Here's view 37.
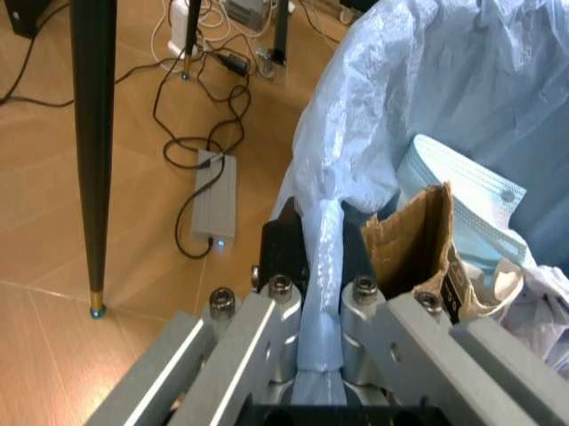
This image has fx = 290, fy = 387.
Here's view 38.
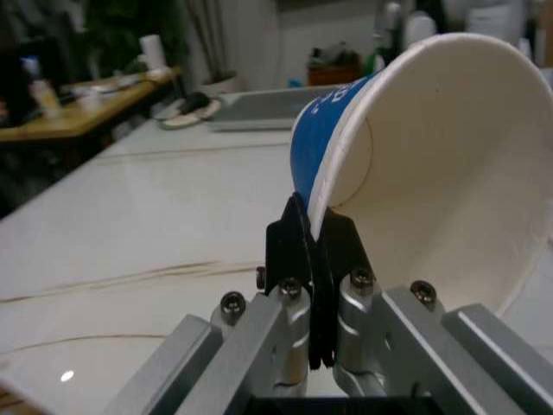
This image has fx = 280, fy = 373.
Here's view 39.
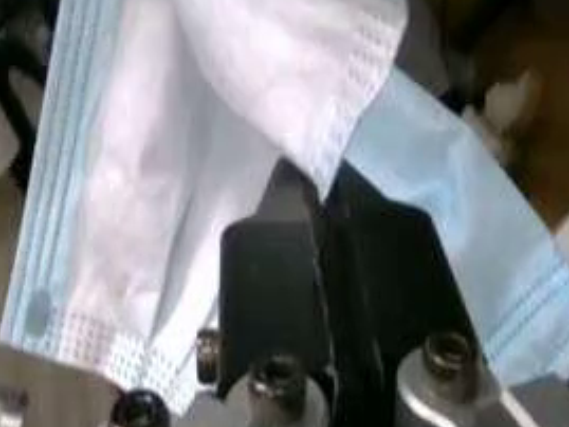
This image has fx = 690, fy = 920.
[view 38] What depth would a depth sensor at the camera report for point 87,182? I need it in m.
0.643 metres
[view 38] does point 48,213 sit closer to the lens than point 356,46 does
yes
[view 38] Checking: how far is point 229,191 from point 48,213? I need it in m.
0.395 metres
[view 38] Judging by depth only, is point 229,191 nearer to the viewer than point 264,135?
yes
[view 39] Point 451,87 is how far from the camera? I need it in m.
1.737 metres
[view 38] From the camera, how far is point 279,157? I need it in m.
0.544 metres
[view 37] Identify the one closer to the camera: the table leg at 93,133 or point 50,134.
the table leg at 93,133
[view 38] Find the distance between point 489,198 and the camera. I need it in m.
0.155 metres
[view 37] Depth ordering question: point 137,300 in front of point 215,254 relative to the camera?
yes
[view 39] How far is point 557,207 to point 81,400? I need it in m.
1.118 metres
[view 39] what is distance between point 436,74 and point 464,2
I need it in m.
0.630 metres
